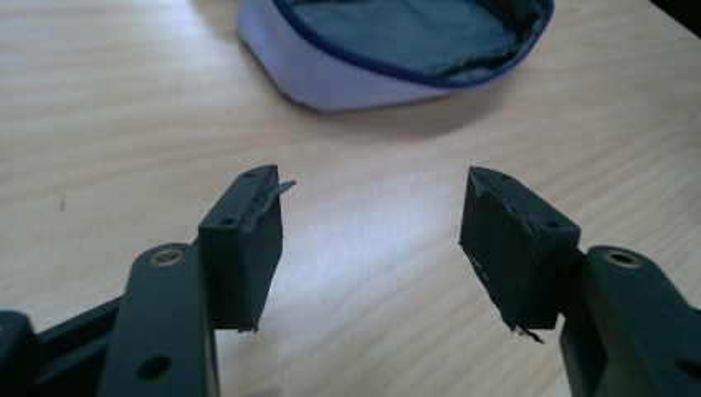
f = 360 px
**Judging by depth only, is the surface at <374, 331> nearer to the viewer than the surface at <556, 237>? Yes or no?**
No.

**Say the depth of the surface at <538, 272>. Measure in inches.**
3 inches.

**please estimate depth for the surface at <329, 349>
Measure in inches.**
5 inches.

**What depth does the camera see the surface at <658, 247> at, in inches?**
8 inches.

